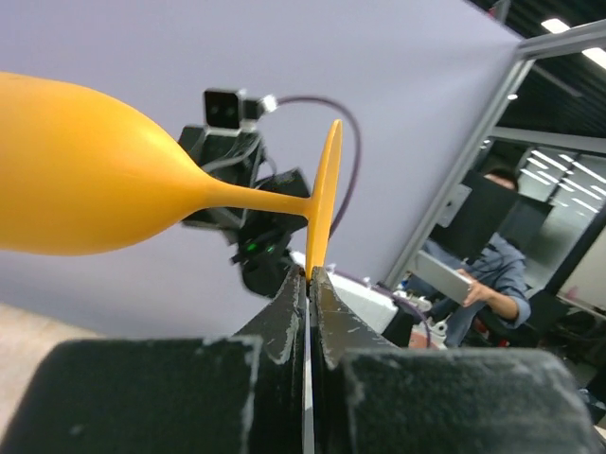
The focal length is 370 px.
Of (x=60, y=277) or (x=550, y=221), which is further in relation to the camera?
(x=550, y=221)

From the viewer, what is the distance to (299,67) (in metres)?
0.71

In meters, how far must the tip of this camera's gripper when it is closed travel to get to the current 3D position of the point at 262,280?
0.31

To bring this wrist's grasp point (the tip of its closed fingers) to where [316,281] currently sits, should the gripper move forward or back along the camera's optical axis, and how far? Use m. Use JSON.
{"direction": "back", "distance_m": 0.025}

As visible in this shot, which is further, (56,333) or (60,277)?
(60,277)

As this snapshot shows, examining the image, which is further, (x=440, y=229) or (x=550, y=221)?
(x=550, y=221)

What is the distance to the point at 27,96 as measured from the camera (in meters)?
0.13

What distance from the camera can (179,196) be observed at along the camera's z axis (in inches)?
5.97

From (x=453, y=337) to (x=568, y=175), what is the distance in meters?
4.38

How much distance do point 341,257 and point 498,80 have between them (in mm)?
505

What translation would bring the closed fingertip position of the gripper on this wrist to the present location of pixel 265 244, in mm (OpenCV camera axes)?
(-51, 1, 290)

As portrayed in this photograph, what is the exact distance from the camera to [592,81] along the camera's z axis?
339.5 cm

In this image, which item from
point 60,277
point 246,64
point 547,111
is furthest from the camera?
point 547,111

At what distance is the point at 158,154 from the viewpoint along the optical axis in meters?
0.15

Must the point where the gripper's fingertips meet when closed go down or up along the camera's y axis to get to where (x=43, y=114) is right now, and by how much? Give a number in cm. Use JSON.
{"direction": "up", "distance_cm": 6.0}

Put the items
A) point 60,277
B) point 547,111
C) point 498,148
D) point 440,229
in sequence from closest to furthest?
point 60,277 → point 440,229 → point 547,111 → point 498,148

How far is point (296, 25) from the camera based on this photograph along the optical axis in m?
0.68

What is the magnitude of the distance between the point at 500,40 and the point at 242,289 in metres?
0.76

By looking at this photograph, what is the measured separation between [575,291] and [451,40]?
5024mm

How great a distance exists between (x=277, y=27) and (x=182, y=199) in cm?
63.8

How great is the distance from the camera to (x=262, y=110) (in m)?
0.41

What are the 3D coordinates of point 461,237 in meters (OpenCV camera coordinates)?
(0.394, 0.027, 0.945)

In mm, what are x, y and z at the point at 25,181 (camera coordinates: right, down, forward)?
(-98, -16, 127)

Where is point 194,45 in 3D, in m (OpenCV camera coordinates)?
(-0.208, -0.334, 0.675)

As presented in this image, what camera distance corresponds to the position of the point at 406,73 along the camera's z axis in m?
0.74

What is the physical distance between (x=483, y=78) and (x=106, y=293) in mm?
940

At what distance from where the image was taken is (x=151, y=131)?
0.15 m
